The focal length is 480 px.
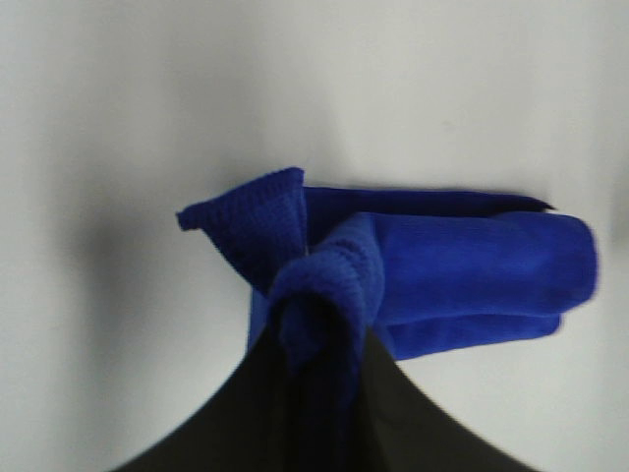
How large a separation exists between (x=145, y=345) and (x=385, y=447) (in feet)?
0.706

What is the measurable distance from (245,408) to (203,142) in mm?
195

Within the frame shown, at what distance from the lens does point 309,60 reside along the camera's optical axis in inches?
10.59

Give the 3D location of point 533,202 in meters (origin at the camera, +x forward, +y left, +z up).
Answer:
(0.318, -0.144, 0.008)

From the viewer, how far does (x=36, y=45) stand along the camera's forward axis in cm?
22.1

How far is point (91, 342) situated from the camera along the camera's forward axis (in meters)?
0.243

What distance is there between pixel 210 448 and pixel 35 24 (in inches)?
8.77

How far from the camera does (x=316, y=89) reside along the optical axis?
272 mm

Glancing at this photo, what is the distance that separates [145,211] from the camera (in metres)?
0.245

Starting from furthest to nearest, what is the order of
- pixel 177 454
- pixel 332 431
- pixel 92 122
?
pixel 92 122 → pixel 332 431 → pixel 177 454

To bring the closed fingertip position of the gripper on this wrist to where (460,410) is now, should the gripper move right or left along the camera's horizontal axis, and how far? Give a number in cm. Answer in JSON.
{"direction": "right", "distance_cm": 9.8}

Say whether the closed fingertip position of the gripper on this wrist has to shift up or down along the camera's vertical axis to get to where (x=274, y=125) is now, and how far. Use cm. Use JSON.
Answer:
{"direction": "up", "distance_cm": 8.0}

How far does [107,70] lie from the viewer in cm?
23.3

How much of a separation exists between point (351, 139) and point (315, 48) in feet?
0.175

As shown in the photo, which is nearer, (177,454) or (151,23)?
(177,454)

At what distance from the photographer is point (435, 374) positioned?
12.02 inches

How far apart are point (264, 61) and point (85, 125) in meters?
0.096

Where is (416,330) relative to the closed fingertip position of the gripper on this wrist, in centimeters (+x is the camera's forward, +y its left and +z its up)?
(14.2, -5.6, -3.1)

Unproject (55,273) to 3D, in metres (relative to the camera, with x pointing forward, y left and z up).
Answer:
(0.234, 0.123, -0.028)

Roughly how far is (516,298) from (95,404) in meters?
0.228

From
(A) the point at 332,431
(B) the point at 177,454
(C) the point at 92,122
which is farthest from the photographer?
(C) the point at 92,122

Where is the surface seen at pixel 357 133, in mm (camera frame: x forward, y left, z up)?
(280, -26, 47)

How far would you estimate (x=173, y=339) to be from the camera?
257mm

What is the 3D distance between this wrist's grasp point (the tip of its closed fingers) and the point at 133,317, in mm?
159

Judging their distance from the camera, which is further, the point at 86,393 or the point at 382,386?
the point at 86,393

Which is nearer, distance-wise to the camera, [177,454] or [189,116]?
[177,454]

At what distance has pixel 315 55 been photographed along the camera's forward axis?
0.885 ft
